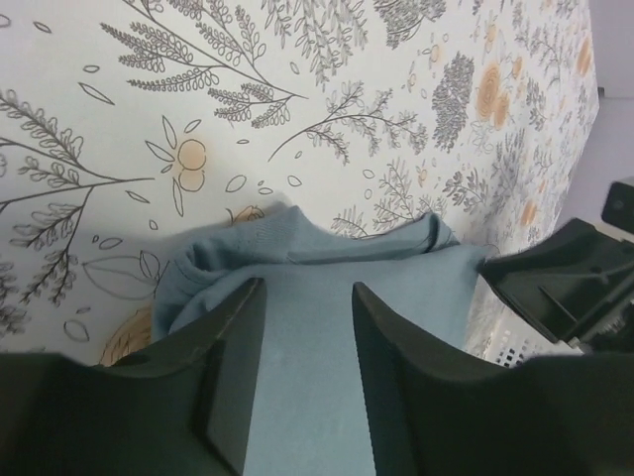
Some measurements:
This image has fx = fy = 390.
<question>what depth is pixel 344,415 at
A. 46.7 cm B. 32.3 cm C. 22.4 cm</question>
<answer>C</answer>
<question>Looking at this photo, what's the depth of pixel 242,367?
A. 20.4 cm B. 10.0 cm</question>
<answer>B</answer>
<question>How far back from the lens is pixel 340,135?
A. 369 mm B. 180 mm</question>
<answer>B</answer>
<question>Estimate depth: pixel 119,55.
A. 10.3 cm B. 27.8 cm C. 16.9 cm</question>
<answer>A</answer>
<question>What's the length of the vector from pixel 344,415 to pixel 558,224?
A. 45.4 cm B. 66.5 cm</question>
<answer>B</answer>
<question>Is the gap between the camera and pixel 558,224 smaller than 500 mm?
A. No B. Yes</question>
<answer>A</answer>
